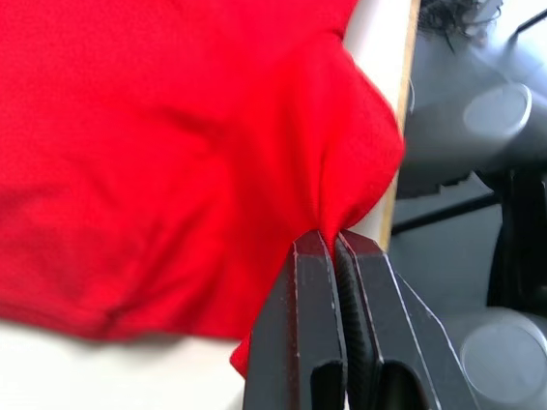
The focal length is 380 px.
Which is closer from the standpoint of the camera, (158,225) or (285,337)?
(285,337)

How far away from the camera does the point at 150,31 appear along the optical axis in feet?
0.508

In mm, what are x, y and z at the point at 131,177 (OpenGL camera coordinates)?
(-49, 9, -133)

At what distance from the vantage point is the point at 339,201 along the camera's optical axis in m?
0.092

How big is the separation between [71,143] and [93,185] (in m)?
0.018

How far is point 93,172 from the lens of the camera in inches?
5.16

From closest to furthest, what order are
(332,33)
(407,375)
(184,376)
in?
(407,375) → (184,376) → (332,33)

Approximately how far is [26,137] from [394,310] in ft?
0.432

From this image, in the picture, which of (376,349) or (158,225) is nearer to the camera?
(376,349)

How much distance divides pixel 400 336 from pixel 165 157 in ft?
0.348

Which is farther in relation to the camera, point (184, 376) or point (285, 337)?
point (184, 376)

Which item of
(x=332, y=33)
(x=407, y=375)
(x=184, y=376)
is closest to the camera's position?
(x=407, y=375)

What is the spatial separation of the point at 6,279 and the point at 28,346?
0.86 inches

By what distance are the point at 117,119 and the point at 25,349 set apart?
81mm

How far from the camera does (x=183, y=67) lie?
152 mm

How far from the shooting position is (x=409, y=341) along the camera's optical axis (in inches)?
2.37

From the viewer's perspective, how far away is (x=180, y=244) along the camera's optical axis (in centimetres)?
12.5

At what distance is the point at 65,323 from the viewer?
121mm

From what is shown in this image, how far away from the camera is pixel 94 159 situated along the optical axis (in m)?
0.133

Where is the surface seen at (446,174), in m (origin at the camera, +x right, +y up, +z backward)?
(0.193, 0.034, -0.417)

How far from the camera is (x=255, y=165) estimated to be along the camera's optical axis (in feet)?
0.406

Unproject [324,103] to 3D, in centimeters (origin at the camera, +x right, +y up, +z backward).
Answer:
(1.4, 2.9, -10.8)

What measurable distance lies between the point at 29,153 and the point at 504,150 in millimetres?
393
